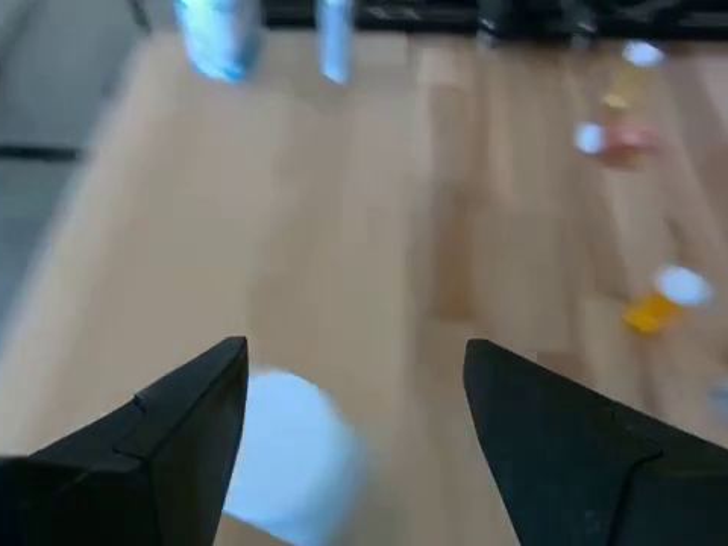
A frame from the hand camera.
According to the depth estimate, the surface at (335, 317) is 9.4 in from the camera.
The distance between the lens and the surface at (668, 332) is 16.0 in.
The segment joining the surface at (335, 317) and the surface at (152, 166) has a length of 5.9 in.
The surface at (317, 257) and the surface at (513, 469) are 7.1 in apart.
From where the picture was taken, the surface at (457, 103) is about 21.3 in away.
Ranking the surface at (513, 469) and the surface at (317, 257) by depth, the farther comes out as the surface at (317, 257).
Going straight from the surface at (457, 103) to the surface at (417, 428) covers 13.8 in.
